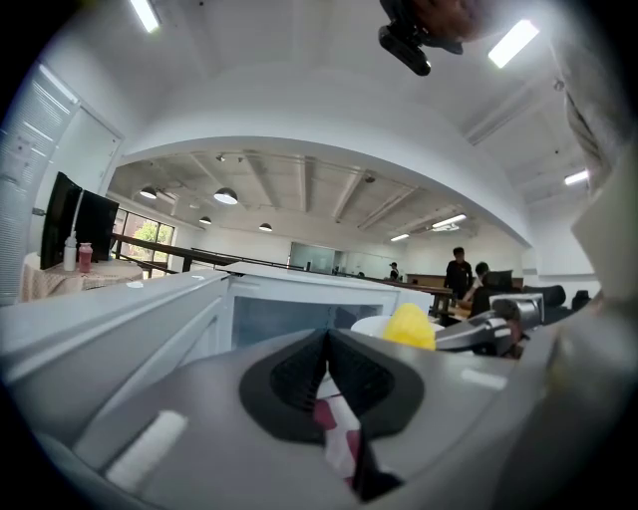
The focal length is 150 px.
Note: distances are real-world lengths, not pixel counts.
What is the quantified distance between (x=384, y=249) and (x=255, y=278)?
4943 mm

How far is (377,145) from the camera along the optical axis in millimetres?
1206

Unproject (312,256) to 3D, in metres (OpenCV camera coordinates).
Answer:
(-0.257, 0.041, 4.397)

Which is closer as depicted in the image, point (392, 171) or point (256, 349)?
point (256, 349)

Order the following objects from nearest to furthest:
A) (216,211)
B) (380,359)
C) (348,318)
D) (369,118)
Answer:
(380,359), (348,318), (369,118), (216,211)

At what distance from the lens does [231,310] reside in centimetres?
18.3

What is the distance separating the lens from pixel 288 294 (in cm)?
21.3

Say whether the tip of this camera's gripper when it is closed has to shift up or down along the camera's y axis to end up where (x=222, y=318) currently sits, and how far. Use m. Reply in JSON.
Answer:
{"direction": "down", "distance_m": 0.023}

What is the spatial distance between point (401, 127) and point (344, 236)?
3.389 m

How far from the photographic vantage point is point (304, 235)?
4.374 meters

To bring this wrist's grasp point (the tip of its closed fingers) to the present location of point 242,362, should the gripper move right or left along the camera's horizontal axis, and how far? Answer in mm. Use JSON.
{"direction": "left", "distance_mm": 43}

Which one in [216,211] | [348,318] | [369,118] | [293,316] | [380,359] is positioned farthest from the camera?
[216,211]

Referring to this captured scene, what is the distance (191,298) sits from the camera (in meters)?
0.085

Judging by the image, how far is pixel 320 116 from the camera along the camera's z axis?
115.0 cm

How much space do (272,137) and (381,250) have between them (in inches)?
170.61

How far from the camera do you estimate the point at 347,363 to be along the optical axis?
0.083m

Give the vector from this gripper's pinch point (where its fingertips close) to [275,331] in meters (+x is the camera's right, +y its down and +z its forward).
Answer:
(-0.156, 0.194, 0.337)

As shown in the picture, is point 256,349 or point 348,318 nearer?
point 256,349

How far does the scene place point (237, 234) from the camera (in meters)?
4.102

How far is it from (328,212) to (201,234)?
4.006m

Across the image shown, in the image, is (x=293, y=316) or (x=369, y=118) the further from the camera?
(x=369, y=118)

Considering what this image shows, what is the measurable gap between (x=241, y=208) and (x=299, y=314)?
459.9 cm

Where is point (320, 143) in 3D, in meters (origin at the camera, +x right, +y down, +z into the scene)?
(-0.007, -0.999, 1.169)

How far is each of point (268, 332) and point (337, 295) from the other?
0.323 metres

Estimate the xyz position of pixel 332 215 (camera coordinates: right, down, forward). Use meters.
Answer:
(0.338, -1.200, 4.464)

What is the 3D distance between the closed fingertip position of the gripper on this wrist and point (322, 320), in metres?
0.444

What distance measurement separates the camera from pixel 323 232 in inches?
174.98
